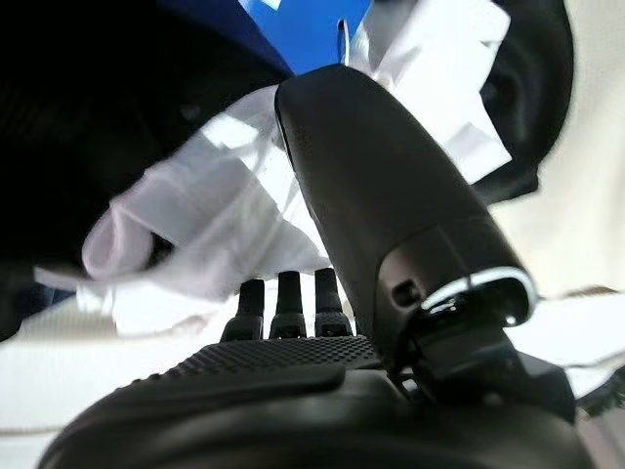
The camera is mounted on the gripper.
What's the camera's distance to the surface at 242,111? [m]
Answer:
0.135 m
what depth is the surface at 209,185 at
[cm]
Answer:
14.2 cm
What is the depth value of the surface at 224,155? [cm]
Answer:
14.0 cm
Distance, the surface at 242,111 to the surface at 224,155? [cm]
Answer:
2.2 cm
